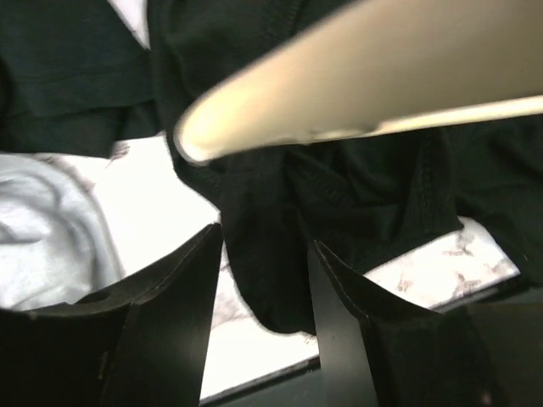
Question: What's the forward offset of the fabric @ (x=76, y=91) from the fingertips along the tool axis? Tell me briefly.
Answer: Looks like 7.3 cm.

Question: Before grasping the fabric @ (x=76, y=91), should you move the gripper right?
Answer: no

